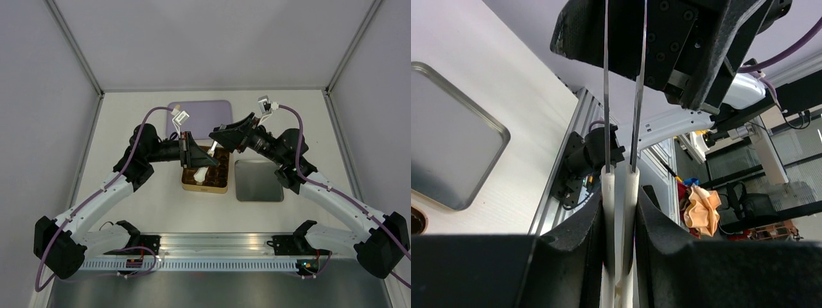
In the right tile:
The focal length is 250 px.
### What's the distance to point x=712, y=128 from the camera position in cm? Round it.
Maybe 50 cm.

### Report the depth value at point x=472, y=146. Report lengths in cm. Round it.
About 42 cm.

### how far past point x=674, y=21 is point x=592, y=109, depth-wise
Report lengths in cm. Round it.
Point x=592, y=109 is farther by 63 cm.

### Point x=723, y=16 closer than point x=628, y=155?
yep

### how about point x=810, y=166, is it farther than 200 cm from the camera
yep

